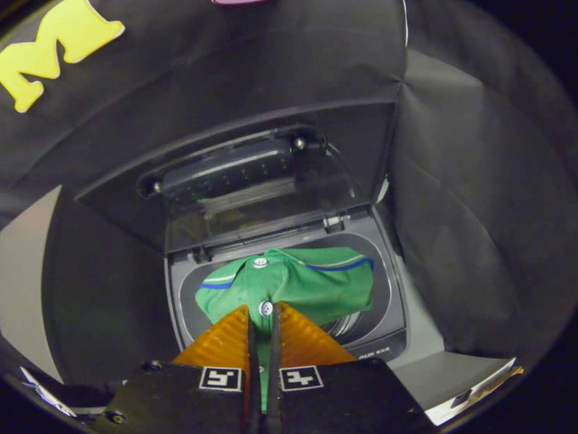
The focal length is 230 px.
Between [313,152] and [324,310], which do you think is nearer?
[324,310]

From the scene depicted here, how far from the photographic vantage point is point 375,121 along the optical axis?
0.216 m

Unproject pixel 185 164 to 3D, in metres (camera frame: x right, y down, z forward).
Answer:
(-0.100, -0.059, 0.202)

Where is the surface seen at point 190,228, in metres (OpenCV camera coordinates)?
(-0.139, 0.019, 0.301)

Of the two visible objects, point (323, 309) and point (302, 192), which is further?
point (302, 192)

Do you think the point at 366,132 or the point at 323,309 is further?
the point at 366,132

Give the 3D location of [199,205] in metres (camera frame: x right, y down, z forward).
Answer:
(-0.105, -0.016, 0.255)

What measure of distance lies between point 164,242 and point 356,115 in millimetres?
333

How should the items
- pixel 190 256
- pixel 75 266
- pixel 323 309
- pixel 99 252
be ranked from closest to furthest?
pixel 323 309 → pixel 75 266 → pixel 99 252 → pixel 190 256

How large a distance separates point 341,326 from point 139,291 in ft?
1.081

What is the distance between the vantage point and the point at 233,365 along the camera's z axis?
72mm

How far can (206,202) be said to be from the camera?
0.832 feet

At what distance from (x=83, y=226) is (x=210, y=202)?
0.638 feet

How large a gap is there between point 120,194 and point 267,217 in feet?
0.660

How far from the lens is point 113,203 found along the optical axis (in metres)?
0.221

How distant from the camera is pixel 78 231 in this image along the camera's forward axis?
208mm

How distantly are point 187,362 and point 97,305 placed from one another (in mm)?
258

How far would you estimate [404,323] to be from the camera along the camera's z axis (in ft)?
0.910

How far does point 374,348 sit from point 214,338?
28.6cm

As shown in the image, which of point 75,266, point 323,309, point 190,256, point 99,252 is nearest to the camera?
point 323,309

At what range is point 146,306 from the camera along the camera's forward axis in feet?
0.968

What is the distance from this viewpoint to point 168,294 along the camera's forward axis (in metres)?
0.329

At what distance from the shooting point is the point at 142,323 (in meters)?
0.269
